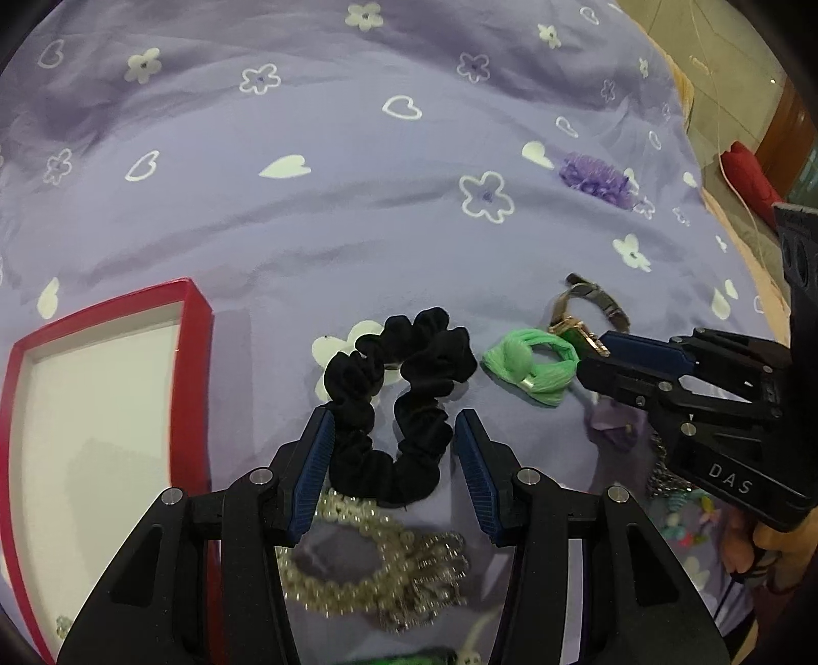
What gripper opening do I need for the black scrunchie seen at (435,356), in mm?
Approx. 52 mm
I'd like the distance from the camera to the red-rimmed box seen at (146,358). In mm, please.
Approx. 136 mm
